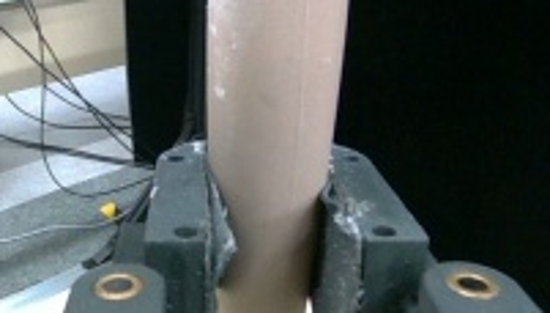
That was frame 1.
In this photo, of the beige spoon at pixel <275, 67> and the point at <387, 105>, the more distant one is the point at <387, 105>.
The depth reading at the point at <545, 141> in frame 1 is 1.1 m.
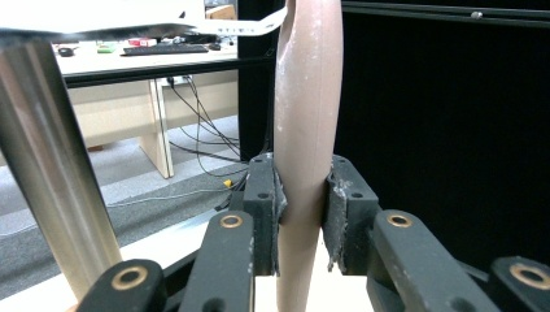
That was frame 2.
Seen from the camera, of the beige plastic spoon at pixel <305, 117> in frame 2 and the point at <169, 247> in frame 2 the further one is the point at <169, 247> in frame 2.
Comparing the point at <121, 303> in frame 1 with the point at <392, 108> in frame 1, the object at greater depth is the point at <392, 108> in frame 1.
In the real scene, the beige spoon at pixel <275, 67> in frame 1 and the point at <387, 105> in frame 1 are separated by 1.2 m, point to point.
